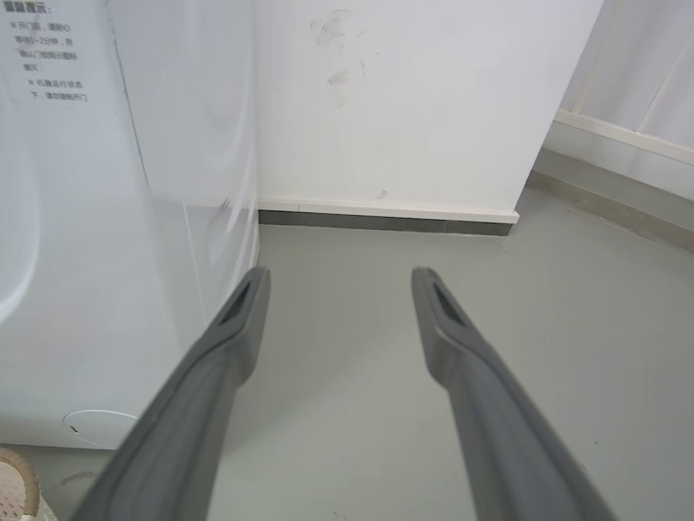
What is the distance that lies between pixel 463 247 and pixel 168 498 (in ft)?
3.147

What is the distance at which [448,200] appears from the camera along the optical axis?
940mm

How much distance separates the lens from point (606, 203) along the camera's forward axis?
115.4 cm

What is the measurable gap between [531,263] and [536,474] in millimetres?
978

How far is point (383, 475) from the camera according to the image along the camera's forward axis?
19.54 inches

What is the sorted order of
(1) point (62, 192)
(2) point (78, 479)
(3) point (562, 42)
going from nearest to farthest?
(1) point (62, 192) < (2) point (78, 479) < (3) point (562, 42)

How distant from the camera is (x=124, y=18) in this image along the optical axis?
0.180 m

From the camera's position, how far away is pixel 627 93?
120.9 cm

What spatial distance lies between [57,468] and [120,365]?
0.263 metres

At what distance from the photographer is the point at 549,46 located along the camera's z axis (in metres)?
0.739

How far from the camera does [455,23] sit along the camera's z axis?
0.700m

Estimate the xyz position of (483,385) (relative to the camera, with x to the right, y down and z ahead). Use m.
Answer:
(0.028, 0.026, 0.075)

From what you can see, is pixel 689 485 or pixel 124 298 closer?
pixel 124 298

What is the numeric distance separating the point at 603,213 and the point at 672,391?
0.686m

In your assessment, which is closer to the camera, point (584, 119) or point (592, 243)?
point (592, 243)

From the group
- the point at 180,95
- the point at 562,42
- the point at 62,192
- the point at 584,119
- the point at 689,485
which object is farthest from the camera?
the point at 584,119

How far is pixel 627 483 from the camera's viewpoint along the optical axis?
51.9 centimetres

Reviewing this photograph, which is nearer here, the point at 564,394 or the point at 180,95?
the point at 180,95

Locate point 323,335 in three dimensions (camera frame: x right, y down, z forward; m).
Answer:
(-0.045, 0.142, 0.682)

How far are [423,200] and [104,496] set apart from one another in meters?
0.931

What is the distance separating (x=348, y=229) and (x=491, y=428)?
0.910 meters

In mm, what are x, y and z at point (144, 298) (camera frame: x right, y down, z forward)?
(-163, 30, 280)

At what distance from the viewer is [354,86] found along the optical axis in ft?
2.475
